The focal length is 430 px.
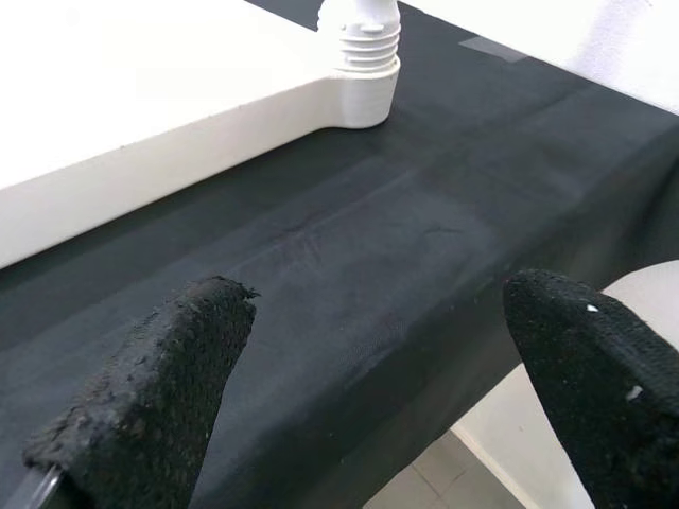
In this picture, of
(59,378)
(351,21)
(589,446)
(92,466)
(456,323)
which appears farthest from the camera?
(351,21)

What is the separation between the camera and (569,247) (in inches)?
10.04

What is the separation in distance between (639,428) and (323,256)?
159mm

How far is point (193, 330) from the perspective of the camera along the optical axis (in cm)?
7.4

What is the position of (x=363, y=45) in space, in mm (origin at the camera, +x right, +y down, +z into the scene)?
(11, -125, 259)

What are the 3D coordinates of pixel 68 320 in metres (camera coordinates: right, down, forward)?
(-0.114, 0.028, 0.176)

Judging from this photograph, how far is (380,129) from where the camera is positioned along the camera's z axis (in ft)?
0.97

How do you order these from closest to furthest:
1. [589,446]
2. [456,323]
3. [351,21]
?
[589,446], [456,323], [351,21]

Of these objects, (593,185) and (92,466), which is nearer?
(92,466)

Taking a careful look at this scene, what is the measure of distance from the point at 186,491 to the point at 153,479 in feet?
0.04

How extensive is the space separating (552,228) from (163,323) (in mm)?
227

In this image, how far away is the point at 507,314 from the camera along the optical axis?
0.333 ft

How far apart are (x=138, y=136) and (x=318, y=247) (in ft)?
0.35

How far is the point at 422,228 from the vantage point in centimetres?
22.8

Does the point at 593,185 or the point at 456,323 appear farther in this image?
the point at 593,185

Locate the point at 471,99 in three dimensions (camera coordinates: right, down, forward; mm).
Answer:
(100, -121, 339)

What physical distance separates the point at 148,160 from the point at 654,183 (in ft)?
1.12

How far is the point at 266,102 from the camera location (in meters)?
0.25

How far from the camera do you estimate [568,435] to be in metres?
0.08

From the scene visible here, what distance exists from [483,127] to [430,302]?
169 mm

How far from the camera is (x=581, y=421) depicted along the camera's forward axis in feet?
0.24

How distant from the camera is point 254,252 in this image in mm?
208

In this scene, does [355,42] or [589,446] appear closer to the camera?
[589,446]
